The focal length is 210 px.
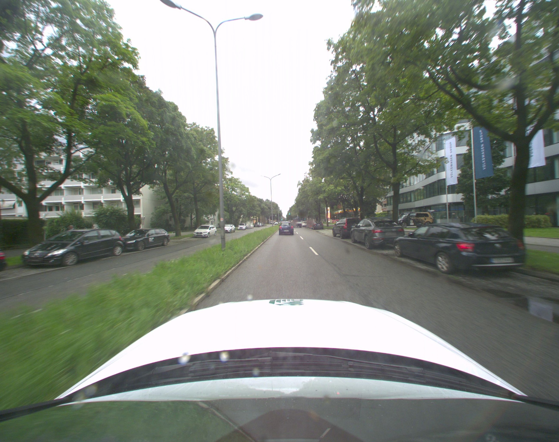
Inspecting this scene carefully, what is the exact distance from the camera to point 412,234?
788 cm

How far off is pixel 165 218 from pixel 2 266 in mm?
38436

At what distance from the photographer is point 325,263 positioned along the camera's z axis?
7.58m

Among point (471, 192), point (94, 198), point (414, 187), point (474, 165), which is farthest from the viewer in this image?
point (414, 187)

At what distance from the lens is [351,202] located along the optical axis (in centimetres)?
4623

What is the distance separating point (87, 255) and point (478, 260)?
606 inches

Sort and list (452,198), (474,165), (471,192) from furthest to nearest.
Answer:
(452,198)
(471,192)
(474,165)

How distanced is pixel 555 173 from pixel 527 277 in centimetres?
2467

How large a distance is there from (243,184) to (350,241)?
39763mm

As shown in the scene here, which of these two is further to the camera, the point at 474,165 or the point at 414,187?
the point at 414,187

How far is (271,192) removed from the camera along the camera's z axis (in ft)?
131

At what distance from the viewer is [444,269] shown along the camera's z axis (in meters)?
6.08

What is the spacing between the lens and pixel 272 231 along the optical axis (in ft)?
84.0

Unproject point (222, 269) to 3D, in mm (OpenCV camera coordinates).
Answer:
(-1690, 1373, 5828)

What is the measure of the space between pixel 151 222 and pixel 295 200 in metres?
36.2

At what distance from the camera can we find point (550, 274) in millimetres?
5169

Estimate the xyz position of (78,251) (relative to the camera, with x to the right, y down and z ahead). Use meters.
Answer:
(-9.63, 1.48, 9.82)

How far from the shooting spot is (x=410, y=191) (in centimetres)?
4258

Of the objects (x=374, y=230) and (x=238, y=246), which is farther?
(x=374, y=230)

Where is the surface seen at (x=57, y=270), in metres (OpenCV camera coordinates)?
(-9.35, 2.06, 8.68)

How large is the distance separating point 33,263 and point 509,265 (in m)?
16.8

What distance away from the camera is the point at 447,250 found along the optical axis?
5.85 metres

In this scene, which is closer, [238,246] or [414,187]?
[238,246]
